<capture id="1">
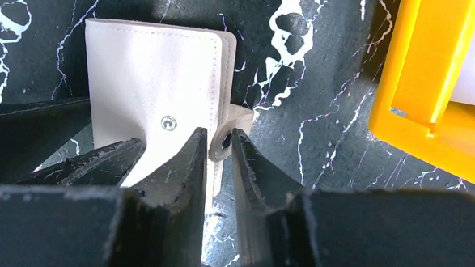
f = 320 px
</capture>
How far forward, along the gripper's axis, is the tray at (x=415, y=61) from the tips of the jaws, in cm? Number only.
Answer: 1.3
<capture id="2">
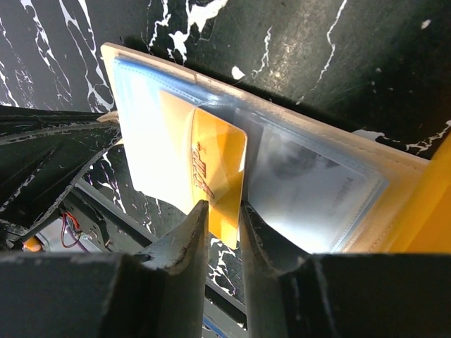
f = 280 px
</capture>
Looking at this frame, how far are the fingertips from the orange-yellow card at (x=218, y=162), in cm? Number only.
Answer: 2.9
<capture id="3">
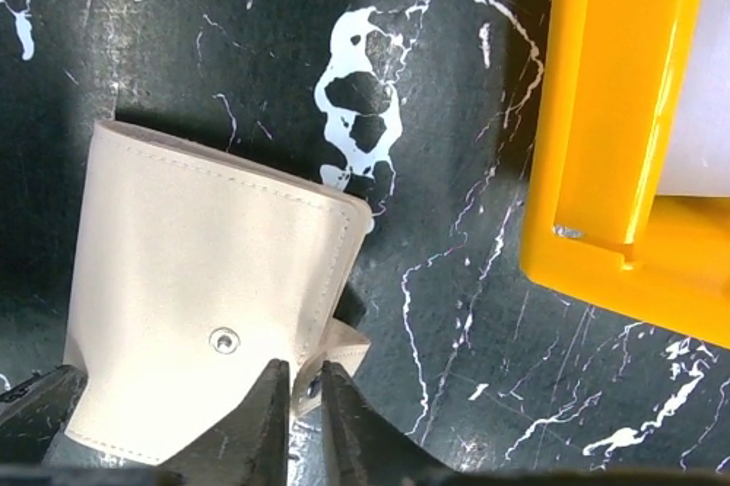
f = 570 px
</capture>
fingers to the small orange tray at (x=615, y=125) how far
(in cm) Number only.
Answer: 9.3
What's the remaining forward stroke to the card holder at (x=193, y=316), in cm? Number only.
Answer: 2.2
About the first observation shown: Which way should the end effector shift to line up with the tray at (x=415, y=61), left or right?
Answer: right
